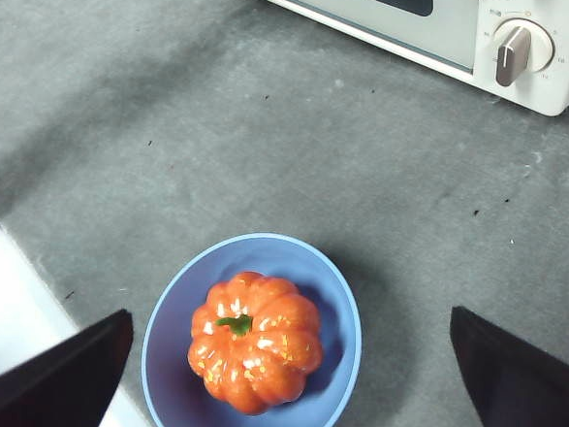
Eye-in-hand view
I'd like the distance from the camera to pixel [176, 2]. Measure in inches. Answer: 20.6 in.
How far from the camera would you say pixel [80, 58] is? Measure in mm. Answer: I'd estimate 531 mm.
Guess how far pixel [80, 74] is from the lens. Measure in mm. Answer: Its depth is about 516 mm.
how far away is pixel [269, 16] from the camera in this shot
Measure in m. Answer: Estimated at 0.462 m.
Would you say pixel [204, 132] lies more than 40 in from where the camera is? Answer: No.
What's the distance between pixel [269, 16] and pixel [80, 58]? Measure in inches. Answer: It's about 9.4 in.
